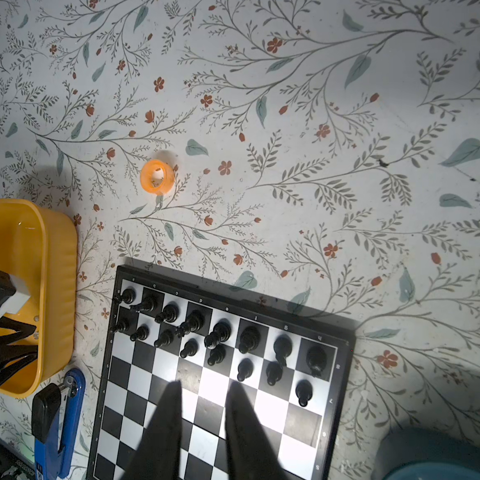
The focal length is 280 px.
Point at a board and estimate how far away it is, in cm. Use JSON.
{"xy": [138, 370], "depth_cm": 34.6}
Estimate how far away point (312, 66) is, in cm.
28.5
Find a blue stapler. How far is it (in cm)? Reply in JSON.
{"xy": [53, 450], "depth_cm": 38.1}
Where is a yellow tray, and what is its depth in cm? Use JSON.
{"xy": [20, 236], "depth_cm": 45.4}
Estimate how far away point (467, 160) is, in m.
0.236
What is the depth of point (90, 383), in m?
0.398
